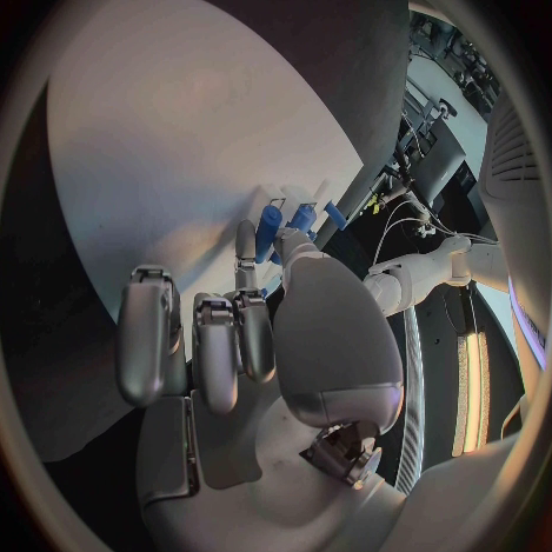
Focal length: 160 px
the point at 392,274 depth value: 33.8 cm
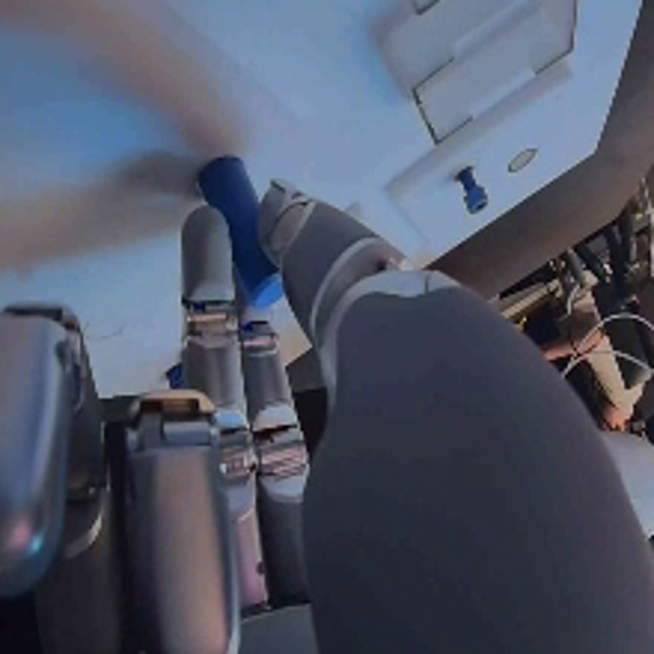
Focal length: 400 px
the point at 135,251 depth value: 16.0 cm
